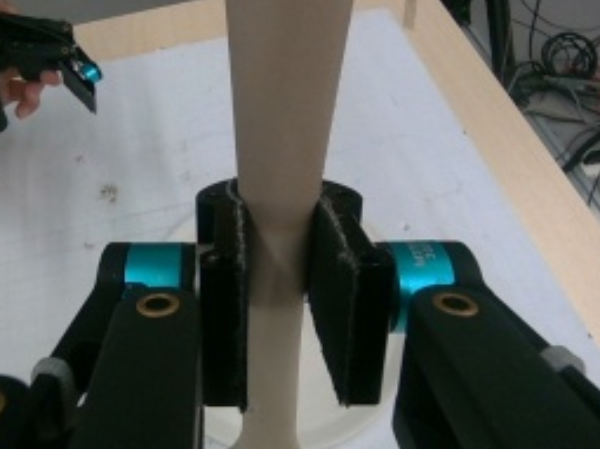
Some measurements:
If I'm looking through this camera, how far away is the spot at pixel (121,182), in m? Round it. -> Around 0.45 m.
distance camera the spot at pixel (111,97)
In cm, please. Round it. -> Around 51 cm.
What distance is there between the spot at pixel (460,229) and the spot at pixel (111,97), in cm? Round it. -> Around 36 cm.
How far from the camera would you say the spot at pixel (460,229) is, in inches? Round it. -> Around 18 in.
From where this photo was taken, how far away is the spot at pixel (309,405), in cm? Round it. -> Around 35 cm.
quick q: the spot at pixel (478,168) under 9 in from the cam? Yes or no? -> No.
